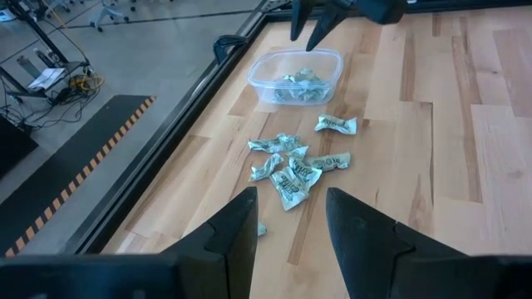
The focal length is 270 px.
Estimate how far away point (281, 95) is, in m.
0.429
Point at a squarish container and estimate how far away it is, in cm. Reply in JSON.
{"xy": [279, 63], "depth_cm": 51.0}
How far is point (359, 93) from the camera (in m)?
0.416
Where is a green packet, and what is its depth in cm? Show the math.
Pixel: (344, 125)
Endpoints: (318, 122), (355, 126)
Size in pixels = √((355 - 318)² + (126 - 122)²) = 37 px
Real size ≈ 5.0 cm
Distance = focal length · real size / size in pixels = 270 · 5.0 / 37 = 36.5 cm
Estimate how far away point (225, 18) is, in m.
2.990
